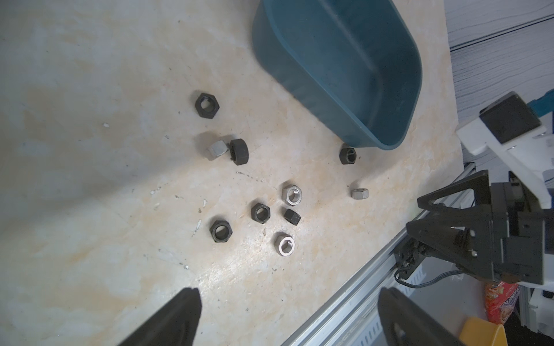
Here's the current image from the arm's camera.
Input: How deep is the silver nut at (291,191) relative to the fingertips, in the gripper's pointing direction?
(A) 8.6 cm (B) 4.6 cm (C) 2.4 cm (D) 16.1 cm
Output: D
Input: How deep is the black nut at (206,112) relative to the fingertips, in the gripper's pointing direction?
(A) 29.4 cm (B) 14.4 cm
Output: B
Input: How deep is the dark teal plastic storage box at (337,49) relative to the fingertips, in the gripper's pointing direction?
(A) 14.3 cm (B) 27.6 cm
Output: B
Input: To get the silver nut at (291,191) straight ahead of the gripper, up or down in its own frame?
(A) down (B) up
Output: A
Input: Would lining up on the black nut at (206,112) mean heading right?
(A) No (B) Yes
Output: A
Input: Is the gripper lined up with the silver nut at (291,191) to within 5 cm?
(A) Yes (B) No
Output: A
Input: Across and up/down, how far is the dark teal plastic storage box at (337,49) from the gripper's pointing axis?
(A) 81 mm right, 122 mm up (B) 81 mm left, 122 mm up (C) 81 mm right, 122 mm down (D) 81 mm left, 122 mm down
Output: A
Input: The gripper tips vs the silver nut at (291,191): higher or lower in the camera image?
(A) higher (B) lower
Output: B
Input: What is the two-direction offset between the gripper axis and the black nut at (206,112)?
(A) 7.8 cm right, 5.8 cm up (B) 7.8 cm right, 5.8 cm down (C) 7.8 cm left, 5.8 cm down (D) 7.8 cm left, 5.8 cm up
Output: D
